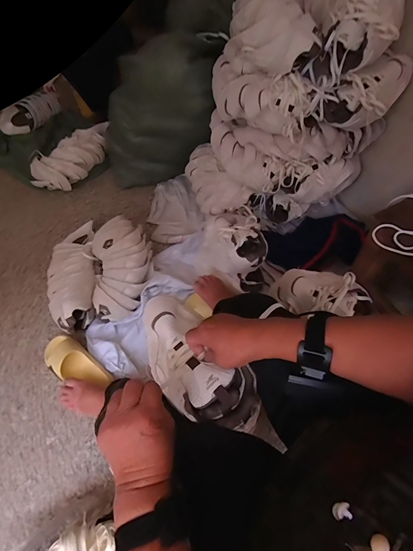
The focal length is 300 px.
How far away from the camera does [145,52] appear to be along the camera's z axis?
0.86 metres

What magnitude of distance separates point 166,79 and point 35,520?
3.931ft

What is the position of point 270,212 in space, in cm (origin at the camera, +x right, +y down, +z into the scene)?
(22.0, -21.5, 103.7)

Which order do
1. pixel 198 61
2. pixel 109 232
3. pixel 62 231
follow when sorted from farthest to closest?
pixel 62 231, pixel 109 232, pixel 198 61

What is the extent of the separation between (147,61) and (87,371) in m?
0.89

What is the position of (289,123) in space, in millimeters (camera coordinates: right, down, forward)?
(211, -386, 771)

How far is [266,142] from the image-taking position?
85.5 centimetres

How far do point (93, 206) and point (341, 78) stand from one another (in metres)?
1.00

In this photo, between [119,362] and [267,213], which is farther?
[267,213]

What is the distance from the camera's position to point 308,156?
0.86 meters

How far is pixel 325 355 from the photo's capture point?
332 mm

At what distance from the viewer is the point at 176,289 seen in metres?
0.99

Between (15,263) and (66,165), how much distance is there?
1.512ft

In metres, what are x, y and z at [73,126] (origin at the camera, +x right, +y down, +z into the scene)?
(-0.702, -0.788, 1.600)

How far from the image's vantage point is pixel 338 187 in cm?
92.7

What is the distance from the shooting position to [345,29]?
67.1cm

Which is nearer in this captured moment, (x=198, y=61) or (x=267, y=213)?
(x=198, y=61)

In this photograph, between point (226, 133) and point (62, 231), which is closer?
point (226, 133)

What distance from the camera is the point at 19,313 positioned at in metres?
1.03

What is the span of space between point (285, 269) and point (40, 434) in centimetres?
86.0

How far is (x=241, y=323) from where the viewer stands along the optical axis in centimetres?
39.4

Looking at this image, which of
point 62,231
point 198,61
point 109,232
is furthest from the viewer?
point 62,231

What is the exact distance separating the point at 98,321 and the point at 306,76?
89.2 cm
